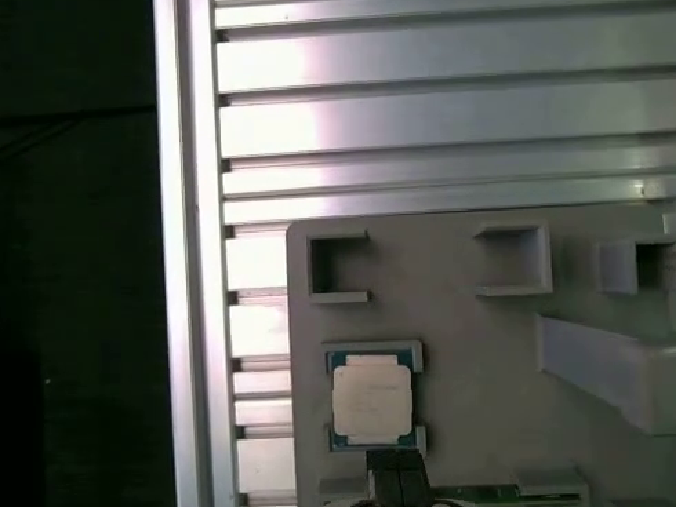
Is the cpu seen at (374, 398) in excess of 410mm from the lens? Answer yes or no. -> no
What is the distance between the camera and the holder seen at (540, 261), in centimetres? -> approximately 27.3cm
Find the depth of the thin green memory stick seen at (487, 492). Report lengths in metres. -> approximately 0.297m
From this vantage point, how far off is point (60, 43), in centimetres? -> approximately 122.8cm
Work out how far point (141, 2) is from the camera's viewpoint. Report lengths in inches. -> approximately 47.9in
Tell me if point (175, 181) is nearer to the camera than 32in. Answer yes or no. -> yes
